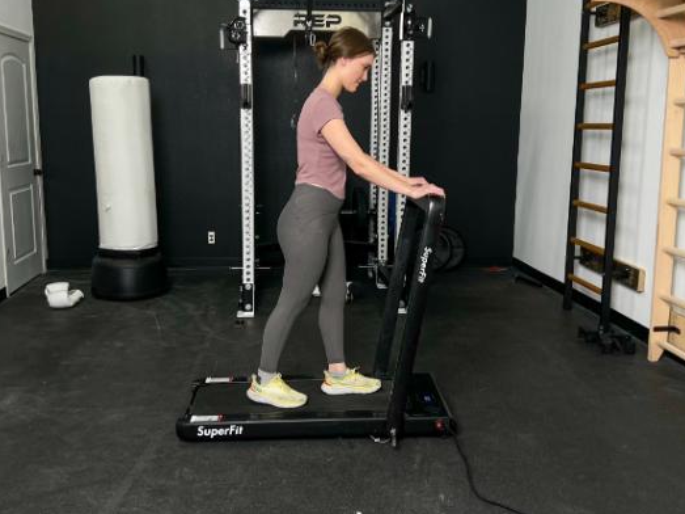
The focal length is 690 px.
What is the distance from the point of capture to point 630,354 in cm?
366

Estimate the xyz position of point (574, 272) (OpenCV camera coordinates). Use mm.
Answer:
(1561, 101, 4742)

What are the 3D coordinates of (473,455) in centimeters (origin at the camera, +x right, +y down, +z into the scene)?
(48, 72, 255)

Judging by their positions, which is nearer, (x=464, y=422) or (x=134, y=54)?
(x=464, y=422)

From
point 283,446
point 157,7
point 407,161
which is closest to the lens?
point 283,446

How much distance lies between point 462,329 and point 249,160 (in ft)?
5.44

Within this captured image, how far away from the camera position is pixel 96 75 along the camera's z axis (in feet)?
17.8

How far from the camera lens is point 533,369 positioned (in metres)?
3.47

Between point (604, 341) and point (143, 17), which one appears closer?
point (604, 341)

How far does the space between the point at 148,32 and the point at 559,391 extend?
411 centimetres

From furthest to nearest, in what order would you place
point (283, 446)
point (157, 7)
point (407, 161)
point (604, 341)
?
point (157, 7) > point (407, 161) > point (604, 341) > point (283, 446)

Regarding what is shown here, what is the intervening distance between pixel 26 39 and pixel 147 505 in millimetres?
4228

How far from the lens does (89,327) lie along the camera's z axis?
409 cm

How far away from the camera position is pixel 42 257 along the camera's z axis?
18.0ft

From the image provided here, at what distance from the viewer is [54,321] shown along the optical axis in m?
4.19

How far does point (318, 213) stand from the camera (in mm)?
2546

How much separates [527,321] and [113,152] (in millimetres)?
2922

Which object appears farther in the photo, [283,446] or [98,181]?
[98,181]

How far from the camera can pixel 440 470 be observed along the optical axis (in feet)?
7.98

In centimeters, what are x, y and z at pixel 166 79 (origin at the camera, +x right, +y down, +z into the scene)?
(-140, -142, 548)

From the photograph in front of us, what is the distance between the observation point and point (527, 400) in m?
3.08

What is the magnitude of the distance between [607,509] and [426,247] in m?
1.00

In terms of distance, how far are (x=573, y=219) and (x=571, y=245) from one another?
6.6 inches
